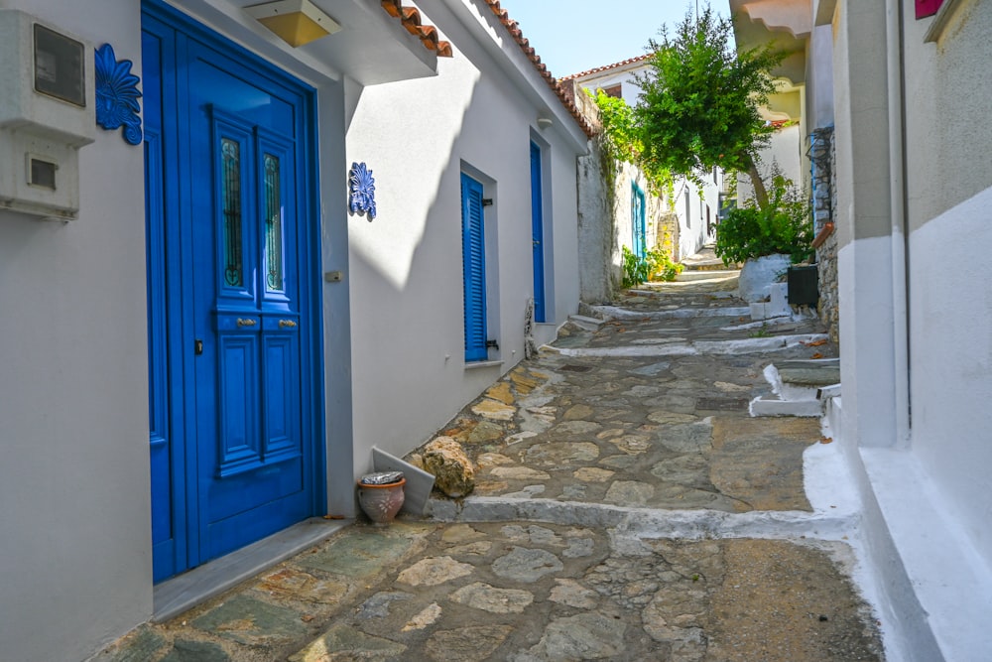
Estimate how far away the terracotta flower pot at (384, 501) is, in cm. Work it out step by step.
Edges: (358, 499), (405, 499)
Physical span ~ 25.8 cm
Apparent span = 405 - 358 = 47 px
Focal length ~ 720 px
Distance from the camera = focal length * physical span / apparent span = 720 * 25.8 / 47 = 395.2 cm
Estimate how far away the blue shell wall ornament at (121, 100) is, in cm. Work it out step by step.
Edges: (104, 43), (137, 145)
Physical span ~ 38.3 cm
Apparent span = sqrt((137 - 104)**2 + (145 - 43)**2) = 107 px
Distance from the camera = focal length * physical span / apparent span = 720 * 38.3 / 107 = 257.7 cm
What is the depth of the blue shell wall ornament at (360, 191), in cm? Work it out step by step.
Edges: (362, 162), (362, 216)
Physical span ~ 31.7 cm
Apparent span = 216 - 162 = 54 px
Distance from the camera = focal length * physical span / apparent span = 720 * 31.7 / 54 = 422.7 cm
